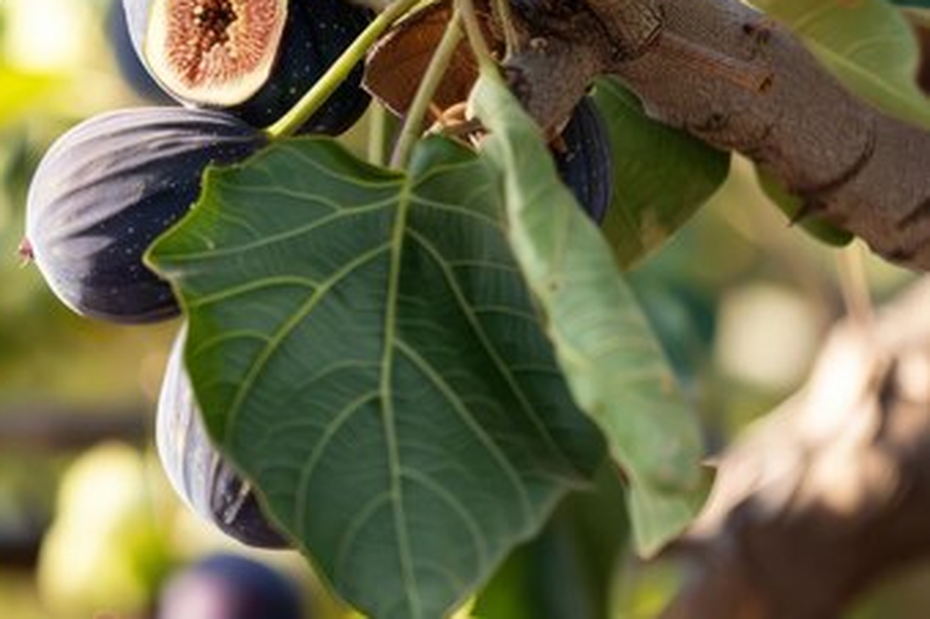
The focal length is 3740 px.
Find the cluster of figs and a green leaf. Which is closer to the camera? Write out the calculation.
Cluster of figs: pixel (214, 119), depth ≈ 91.4 cm
Green leaf: pixel (594, 327), depth ≈ 78.5 cm
Comparison: 78.5 < 91.4
Closer: green leaf
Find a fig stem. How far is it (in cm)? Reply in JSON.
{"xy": [343, 67], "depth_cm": 89.4}
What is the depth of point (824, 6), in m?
0.793
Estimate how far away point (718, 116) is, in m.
0.937
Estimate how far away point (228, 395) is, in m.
0.850
